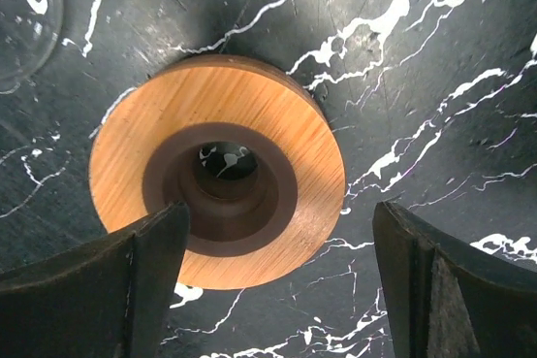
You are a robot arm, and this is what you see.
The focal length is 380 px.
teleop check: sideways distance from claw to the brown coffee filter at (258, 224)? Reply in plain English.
It's 1.0 centimetres left.
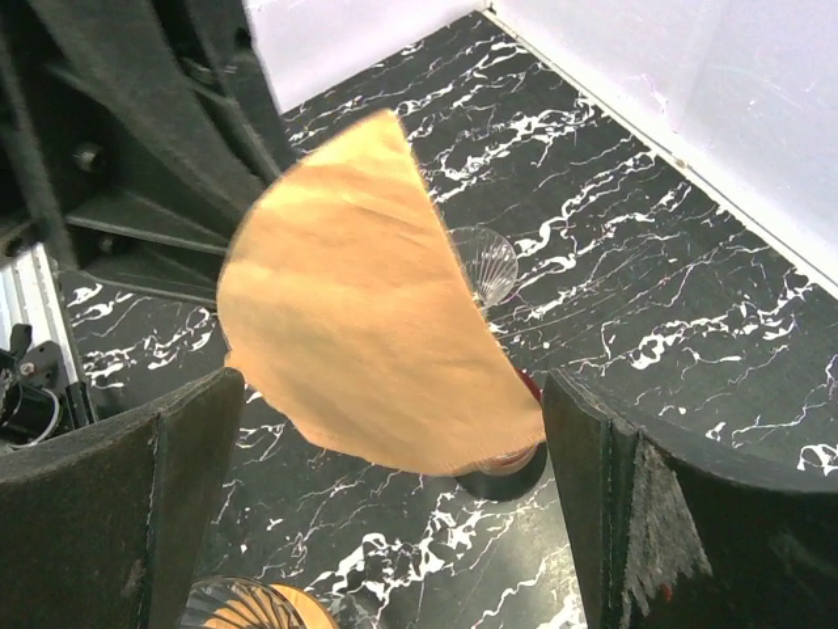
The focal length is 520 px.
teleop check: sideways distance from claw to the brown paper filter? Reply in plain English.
It's 0.9 centimetres left.
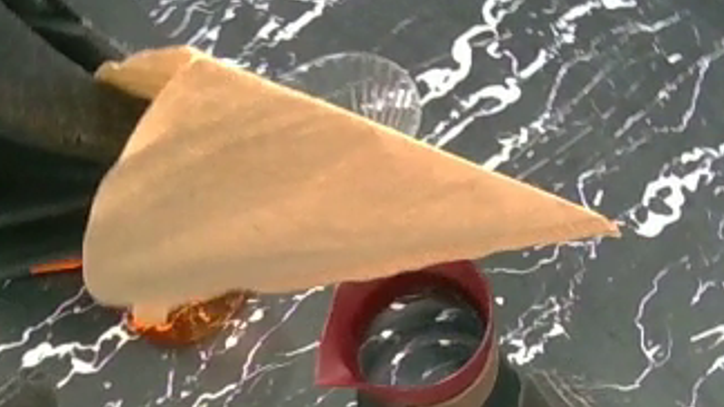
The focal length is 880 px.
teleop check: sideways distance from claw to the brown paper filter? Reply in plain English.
It's 0.6 centimetres left.
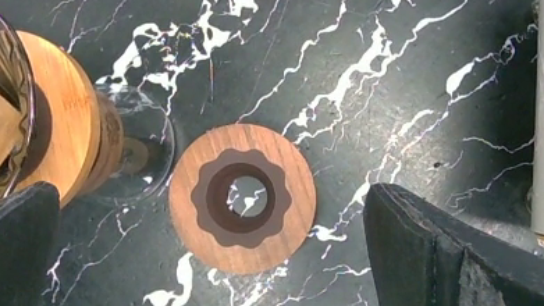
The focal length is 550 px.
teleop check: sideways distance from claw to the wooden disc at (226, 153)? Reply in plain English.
It's 0.1 centimetres right.
